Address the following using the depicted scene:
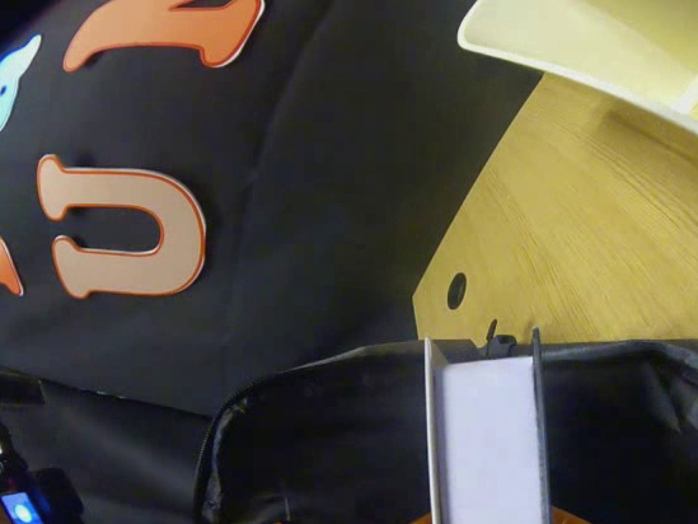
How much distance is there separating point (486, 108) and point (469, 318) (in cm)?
32.3

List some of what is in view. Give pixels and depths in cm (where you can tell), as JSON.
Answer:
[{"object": "schoolbag", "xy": [680, 438]}, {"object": "white book", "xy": [490, 515], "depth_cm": 9.0}]

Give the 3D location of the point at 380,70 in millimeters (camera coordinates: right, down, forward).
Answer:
(17, -271, 457)

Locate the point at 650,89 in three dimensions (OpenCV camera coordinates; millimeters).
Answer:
(204, -168, 224)

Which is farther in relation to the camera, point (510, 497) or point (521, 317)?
point (521, 317)

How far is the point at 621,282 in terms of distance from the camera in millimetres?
253

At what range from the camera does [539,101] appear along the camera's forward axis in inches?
17.67

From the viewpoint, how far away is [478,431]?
107 mm

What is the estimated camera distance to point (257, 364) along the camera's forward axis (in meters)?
0.79

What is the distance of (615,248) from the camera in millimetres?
269

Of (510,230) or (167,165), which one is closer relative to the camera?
(510,230)

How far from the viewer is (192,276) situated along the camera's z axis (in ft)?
2.08

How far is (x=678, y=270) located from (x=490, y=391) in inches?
7.78

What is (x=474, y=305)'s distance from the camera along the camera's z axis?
47.1cm

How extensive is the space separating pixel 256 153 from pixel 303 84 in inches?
4.52

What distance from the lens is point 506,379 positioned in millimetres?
112

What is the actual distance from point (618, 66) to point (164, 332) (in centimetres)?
77.2

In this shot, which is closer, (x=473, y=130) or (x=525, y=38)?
(x=525, y=38)
